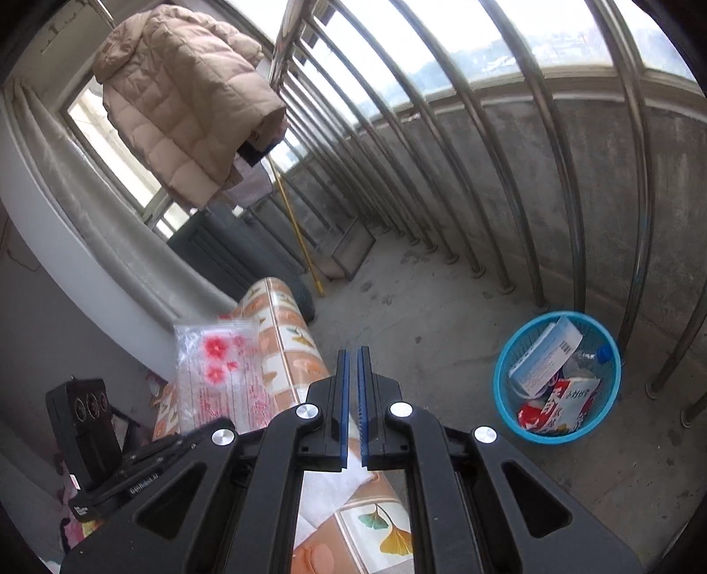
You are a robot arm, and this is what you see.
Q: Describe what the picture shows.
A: A black gripper reaches over a patterned surface in a tilted view of a narrow space with a concrete floor, metal railings and windows.
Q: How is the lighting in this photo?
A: Daylight comes through the windows, which look very bright while the room is dimmer.
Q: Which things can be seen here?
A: A gripper, a hanging coat, metal bars, a basket of litter, a patterned surface, a clear plastic packet with red designs and a curtain are in view.
Q: Work out whether the beige quilted coat located at (185, 102) or the bag located at (217, 375) is the more distant one. Reply in plain English.
A: The beige quilted coat, by depth.
Q: At what distance from the camera does the wastebasket located at (507, 379) appear? Reply in plain English.
A: Looks like 438 mm.
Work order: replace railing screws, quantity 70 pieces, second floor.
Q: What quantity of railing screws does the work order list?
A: 70 pieces
Q: What's the range from the camera to the spot at pixel (356, 220)? Reply in plain English.
A: 1456 mm, roughly.
